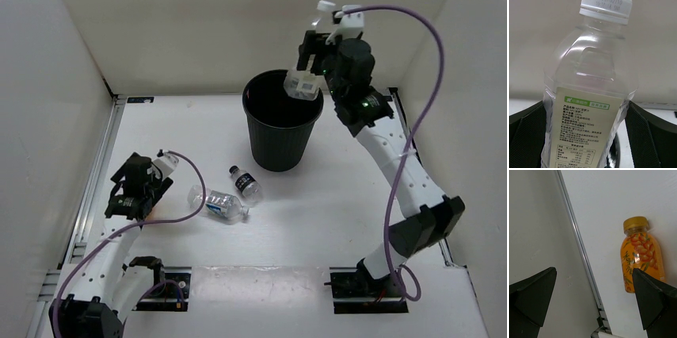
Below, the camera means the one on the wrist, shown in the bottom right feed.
Q: how far ahead of the gripper tips is the metal rail at <580, 250> along its axis
Tell me briefly.
A: Around 22 cm forward.
Q: What direction, left or right, puts the gripper in line with the metal rail at <580, 250>? Tell me briefly.
A: My answer: left.
Q: What forward distance along the gripper's axis separates the fingertips from the yellow-capped orange bottle at <641, 254>? Tell me briefly.
A: 4 cm ahead.
Q: What lateral offset separates the yellow-capped orange bottle at <641, 254> from the gripper's fingertips? Tell me briefly.
A: Just about 7 cm to the right.
